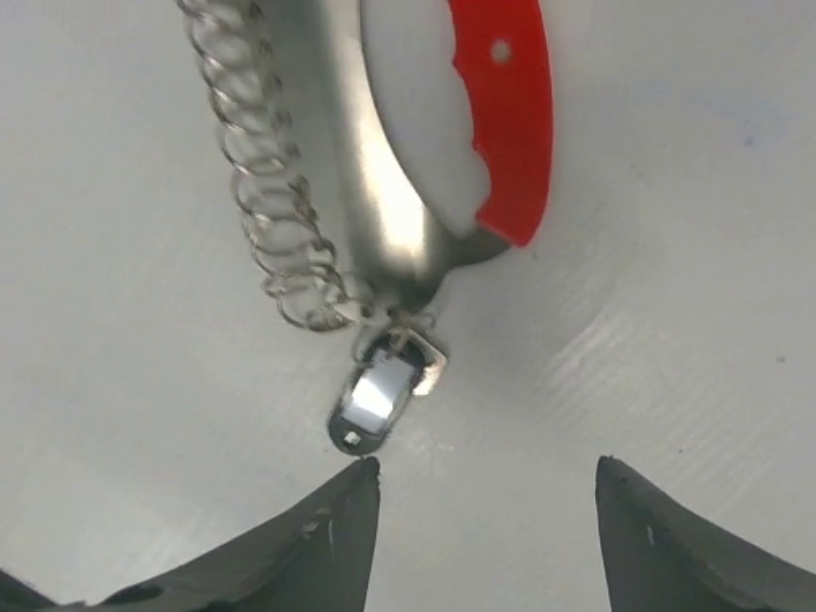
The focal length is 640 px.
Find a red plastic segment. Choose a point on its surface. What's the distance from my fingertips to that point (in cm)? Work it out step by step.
Where the fingertips would meet: at (485, 471), depth ≈ 14.9 cm
Red plastic segment: at (502, 64), depth ≈ 19.5 cm
Forward = object depth − fingertip depth = 19.5 − 14.9 = 4.6 cm
Right of the fingertips ≈ 0.5 cm
Down from the fingertips ≈ -12.1 cm
Total distance = √(forward² + right² + down²) = √(4.6² + 0.5² + (-12.1)²) = 13.0 cm
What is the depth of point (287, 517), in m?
0.102
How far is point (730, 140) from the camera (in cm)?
20.7
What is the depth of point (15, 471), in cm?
23.0
